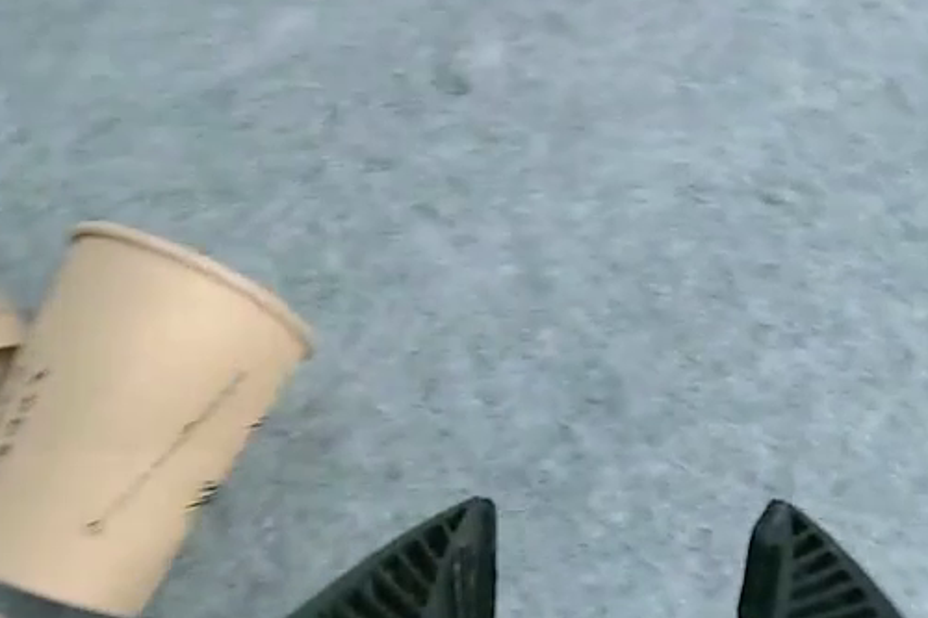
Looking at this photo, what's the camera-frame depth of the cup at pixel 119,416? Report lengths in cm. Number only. 19.7
